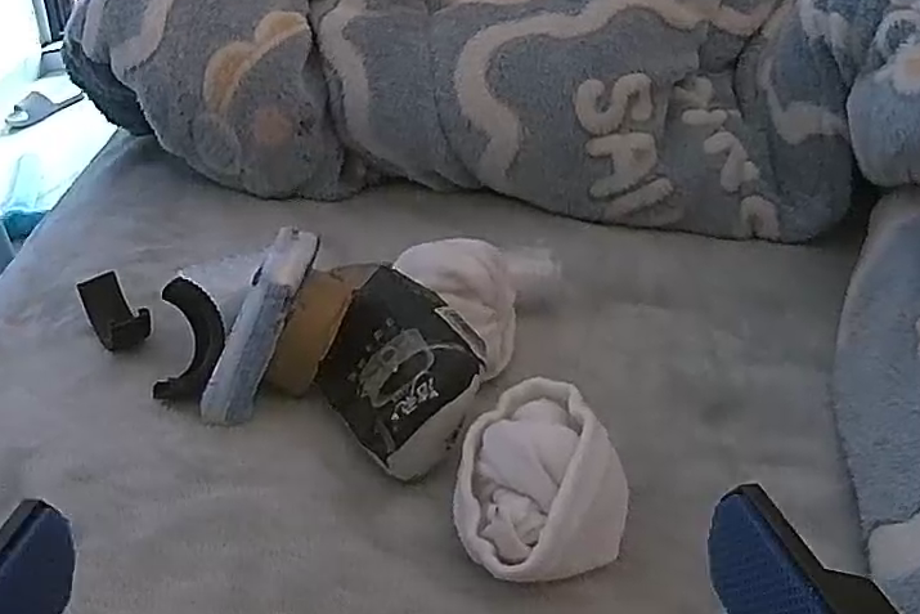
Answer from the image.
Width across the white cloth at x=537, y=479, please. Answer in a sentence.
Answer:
I'd estimate 5.6 centimeters.
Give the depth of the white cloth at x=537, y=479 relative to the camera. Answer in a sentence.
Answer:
I'd say 24.0 centimeters.
